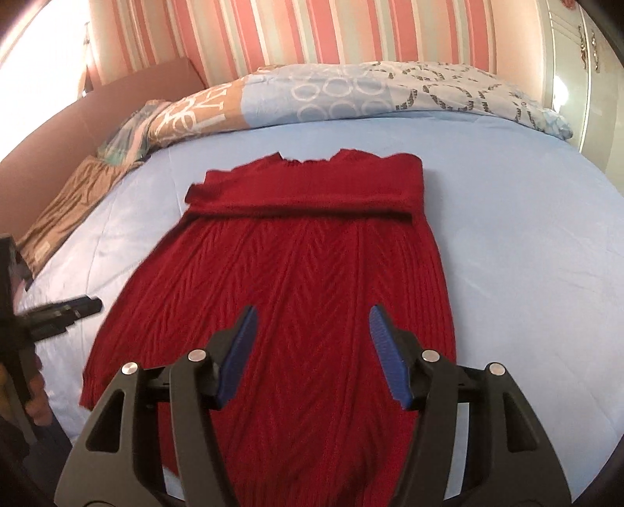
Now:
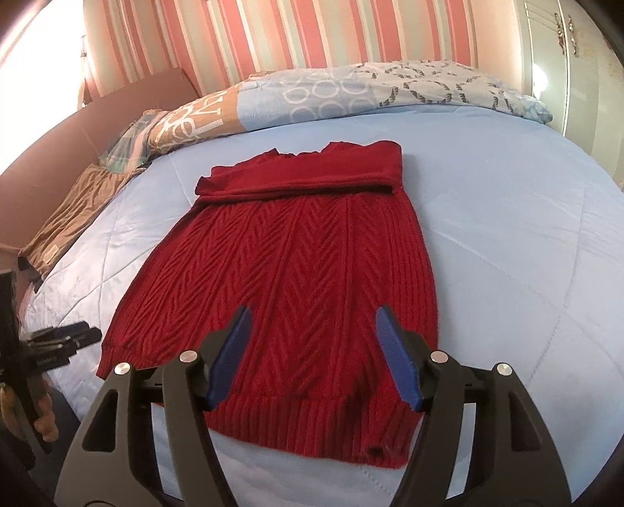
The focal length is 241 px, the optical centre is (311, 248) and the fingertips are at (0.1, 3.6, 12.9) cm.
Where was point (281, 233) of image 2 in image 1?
[278, 265]
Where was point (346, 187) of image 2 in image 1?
[357, 211]
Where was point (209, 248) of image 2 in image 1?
[195, 275]
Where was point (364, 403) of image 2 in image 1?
[359, 496]
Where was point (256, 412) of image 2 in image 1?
[242, 487]
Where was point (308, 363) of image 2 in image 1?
[300, 446]
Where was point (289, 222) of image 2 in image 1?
[288, 252]
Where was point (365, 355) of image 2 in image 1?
[366, 442]
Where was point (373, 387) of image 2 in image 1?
[371, 478]
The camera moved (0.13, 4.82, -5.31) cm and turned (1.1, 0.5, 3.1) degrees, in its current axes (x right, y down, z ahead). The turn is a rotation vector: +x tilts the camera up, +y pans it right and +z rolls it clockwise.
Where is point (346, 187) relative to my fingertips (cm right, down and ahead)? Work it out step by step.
Match in image 1: (357, 211)
Lens distortion: too large to triangulate
Estimated depth ≈ 35.5 cm
Right of the camera ≈ 5.2 cm
Down from the camera ≈ -9.4 cm
From the fingertips = (right, down, depth) - fingertips = (5.2, -9.4, 35.5) - (0.1, 3.6, 12.9) = (5.1, -13.0, 22.6) cm
Would closing now pinch that exact spot? no
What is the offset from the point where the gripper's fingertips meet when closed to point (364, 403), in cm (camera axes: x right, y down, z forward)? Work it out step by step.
Match in image 1: (359, 496)
Lens distortion: too large to triangulate
Estimated depth ≈ 14.7 cm
Right of the camera ≈ 3.8 cm
Down from the camera ≈ 11.3 cm
From the fingertips = (right, down, depth) - fingertips = (3.8, 11.3, 14.7) - (0.1, 3.6, 12.9) = (3.7, 7.7, 1.8) cm
Would closing now pinch that exact spot? no
